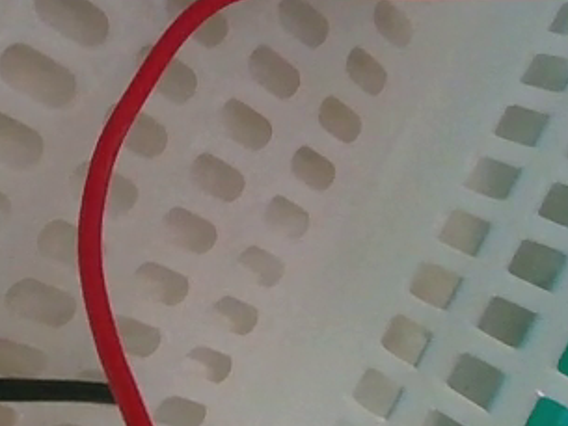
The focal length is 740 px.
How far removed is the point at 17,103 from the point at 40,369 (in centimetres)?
4.0

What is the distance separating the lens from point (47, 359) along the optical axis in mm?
108

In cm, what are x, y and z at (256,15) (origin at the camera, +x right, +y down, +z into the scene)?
(-0.4, -3.0, 11.1)

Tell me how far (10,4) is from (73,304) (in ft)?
0.141

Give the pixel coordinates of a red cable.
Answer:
(97,266)

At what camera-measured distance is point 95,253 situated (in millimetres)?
108

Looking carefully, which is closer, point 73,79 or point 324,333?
point 73,79

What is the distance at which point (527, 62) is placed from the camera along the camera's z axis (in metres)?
0.127

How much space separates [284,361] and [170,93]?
2.04 inches

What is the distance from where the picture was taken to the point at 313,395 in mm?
129

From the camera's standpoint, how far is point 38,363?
4.24 inches

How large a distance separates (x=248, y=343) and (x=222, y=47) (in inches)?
1.98

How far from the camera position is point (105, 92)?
10.3 centimetres

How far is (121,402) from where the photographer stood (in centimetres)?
11.4

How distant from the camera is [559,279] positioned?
0.113m

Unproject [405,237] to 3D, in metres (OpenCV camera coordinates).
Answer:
(0.021, 0.004, 0.130)

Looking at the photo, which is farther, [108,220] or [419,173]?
[419,173]
